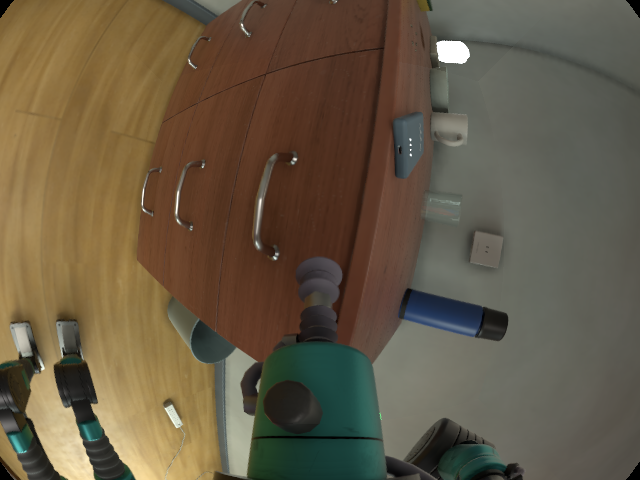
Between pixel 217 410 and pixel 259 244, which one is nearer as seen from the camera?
pixel 259 244

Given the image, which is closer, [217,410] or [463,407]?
[463,407]

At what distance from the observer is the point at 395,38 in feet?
0.703

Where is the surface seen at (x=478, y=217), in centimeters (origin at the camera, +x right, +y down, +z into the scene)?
(44.3, -6.3, 55.0)

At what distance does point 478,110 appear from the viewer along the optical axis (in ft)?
1.763

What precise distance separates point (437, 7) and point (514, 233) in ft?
2.529

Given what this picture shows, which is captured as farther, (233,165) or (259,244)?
(233,165)

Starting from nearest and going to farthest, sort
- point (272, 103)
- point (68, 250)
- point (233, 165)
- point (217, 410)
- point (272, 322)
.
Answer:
point (272, 322), point (272, 103), point (233, 165), point (68, 250), point (217, 410)

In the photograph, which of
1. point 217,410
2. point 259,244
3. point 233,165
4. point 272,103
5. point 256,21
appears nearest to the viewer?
point 259,244

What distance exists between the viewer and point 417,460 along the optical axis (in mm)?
149

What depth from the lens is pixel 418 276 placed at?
0.633m

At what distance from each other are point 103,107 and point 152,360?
102.1 cm

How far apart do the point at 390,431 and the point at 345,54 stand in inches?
41.16

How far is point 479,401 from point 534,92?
1.010 metres

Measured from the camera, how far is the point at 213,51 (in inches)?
18.89

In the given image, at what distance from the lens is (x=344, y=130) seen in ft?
0.856

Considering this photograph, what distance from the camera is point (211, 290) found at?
377mm

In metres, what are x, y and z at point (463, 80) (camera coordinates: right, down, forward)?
(0.481, -0.534, 0.553)

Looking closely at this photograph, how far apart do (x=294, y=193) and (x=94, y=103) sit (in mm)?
806

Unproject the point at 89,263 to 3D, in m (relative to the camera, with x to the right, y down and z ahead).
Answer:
(-0.783, 0.080, 0.519)

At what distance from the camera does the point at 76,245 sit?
1.543ft

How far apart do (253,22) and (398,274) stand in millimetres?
685

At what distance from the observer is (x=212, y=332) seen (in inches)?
35.75
